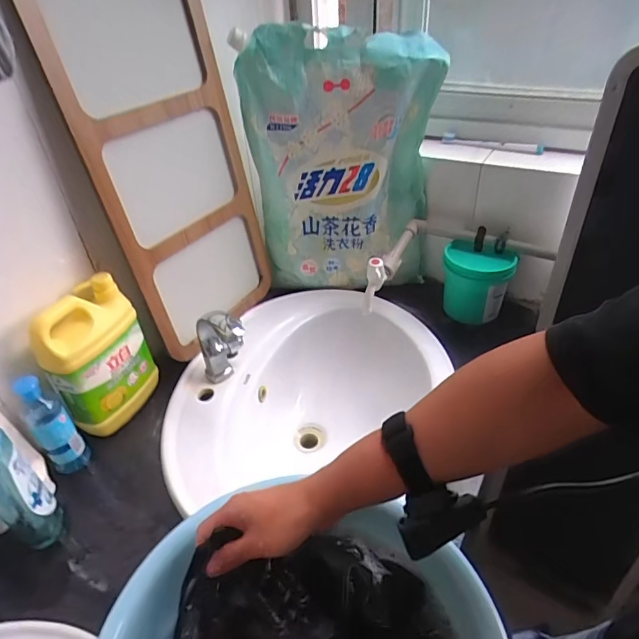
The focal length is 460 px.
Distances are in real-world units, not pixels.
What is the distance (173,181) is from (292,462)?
512 millimetres

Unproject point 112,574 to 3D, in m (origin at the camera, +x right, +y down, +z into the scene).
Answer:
(-0.251, 0.309, 0.559)

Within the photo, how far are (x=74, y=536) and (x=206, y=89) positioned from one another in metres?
0.681

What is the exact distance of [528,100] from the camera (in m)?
0.816

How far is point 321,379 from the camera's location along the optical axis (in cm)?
90.8

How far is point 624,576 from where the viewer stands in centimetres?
101.6

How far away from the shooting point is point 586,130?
77.7 cm

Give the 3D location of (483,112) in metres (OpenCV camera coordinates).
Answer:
(0.306, -0.387, 0.858)

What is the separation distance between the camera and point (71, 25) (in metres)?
0.652

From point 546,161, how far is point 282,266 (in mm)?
516

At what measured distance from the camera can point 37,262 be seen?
24.62 inches

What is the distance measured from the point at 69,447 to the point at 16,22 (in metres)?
0.530

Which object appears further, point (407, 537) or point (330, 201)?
point (330, 201)

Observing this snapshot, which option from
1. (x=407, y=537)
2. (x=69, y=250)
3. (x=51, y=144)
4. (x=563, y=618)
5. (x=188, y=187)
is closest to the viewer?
(x=407, y=537)

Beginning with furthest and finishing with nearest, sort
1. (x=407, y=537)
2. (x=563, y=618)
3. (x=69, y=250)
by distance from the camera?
(x=563, y=618), (x=69, y=250), (x=407, y=537)

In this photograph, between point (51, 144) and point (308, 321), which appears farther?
point (308, 321)

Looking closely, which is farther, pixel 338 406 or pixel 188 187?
pixel 338 406

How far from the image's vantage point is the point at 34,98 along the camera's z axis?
55.4 cm

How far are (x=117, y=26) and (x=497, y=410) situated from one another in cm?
70.2

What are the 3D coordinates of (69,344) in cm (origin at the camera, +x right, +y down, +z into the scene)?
(-34.2, 3.5, 63.1)

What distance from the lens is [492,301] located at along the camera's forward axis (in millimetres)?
851

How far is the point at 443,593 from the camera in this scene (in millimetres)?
438

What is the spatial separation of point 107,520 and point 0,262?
36.3 centimetres
